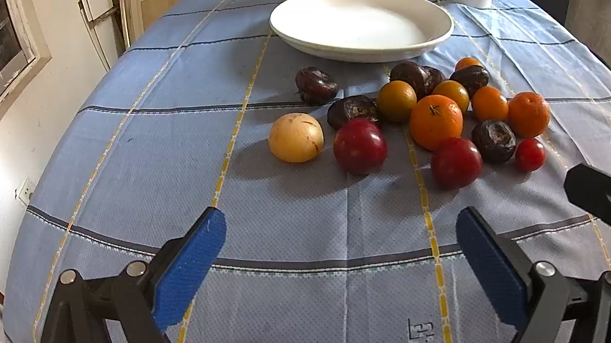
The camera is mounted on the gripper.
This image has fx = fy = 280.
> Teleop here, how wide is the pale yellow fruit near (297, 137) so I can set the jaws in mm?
43
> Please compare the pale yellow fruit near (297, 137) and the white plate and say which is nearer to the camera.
pale yellow fruit
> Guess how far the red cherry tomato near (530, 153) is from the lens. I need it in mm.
198
